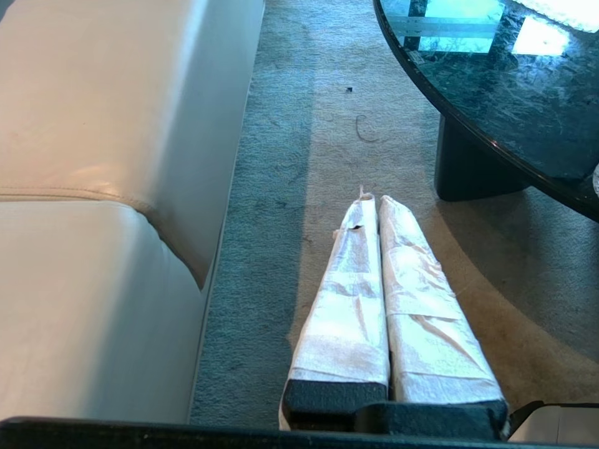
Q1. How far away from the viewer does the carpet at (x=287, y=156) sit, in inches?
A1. Approximately 39.4 inches.

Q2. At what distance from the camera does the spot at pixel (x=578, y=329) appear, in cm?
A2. Approximately 72.4 centimeters.

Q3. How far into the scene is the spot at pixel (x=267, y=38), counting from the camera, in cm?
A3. Approximately 124.8 centimeters.

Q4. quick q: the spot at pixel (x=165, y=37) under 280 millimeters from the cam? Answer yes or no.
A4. No.

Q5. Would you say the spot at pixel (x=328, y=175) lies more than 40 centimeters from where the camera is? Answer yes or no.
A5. Yes.

